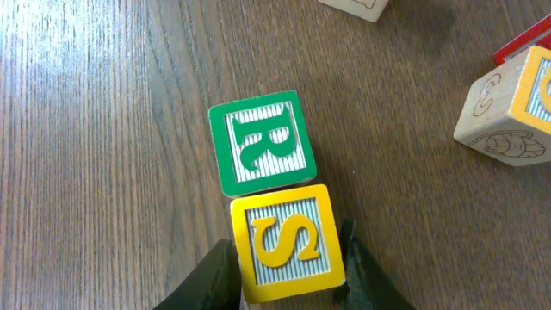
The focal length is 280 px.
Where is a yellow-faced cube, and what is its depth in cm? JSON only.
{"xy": [512, 108], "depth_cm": 9.3}
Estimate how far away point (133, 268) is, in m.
0.11
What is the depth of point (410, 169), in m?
0.12
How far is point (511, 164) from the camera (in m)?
0.12
